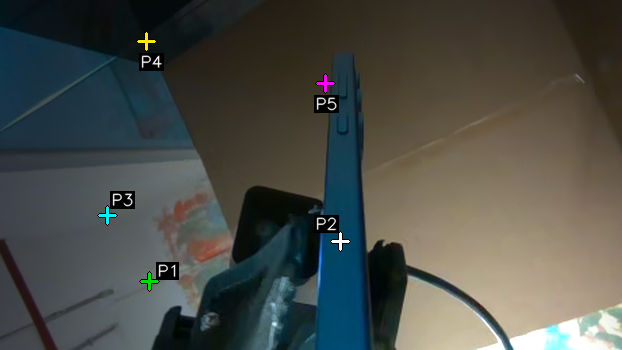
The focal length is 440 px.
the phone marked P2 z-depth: 3in
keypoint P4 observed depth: 39in
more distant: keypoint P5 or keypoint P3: keypoint P3
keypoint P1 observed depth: 104in
